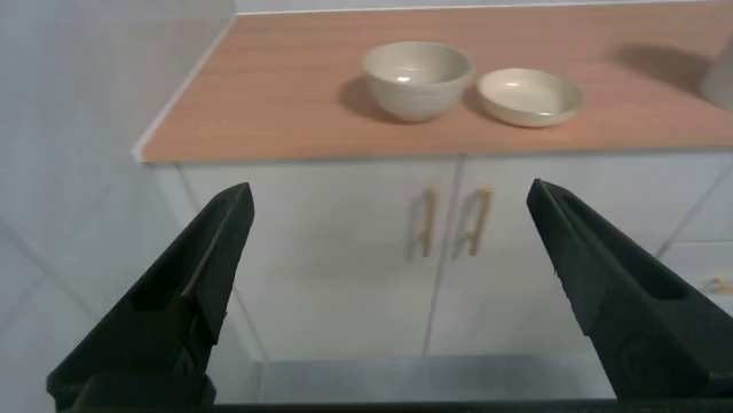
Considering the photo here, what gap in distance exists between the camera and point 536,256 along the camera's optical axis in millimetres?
626

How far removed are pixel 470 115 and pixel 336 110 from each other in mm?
188

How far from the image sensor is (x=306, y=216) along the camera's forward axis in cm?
53.9

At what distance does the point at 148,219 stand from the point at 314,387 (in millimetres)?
744

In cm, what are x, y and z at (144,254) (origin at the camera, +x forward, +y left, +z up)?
(44.4, 26.5, -5.1)

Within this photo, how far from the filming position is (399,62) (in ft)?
1.90

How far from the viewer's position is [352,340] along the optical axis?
2.647 ft

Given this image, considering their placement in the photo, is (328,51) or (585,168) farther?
(328,51)

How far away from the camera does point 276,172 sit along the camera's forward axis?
1.582 ft

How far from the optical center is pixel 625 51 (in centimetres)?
73.2

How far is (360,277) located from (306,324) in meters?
0.20

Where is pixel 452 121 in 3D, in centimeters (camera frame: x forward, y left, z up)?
(50.9, -11.6, 12.2)

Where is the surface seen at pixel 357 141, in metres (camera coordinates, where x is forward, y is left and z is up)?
(0.466, 0.012, 0.086)

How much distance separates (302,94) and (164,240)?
28.2 cm

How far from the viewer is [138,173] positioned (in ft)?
1.41

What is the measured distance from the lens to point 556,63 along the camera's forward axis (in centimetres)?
68.6

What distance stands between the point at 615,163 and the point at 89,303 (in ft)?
2.07

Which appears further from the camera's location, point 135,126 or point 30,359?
point 135,126

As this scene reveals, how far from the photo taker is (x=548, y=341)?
2.796ft

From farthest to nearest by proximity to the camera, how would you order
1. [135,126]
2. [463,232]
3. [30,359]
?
1. [463,232]
2. [135,126]
3. [30,359]

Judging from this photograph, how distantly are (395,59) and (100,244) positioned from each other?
458 millimetres

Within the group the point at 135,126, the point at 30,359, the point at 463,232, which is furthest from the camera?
the point at 463,232

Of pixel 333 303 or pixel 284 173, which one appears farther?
pixel 333 303
